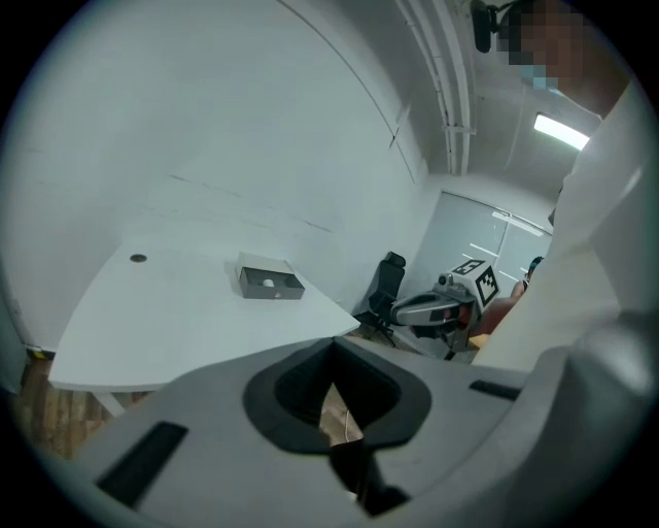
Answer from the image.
> Give the 3D distance separating pixel <318, 190> and pixel <437, 158>.
230.3 centimeters
> Depth of pixel <396, 147> from the viewer?
114.8 centimeters
> How far apart are pixel <396, 147> and pixel <392, 251> in real space, point to point?
128.2 centimeters
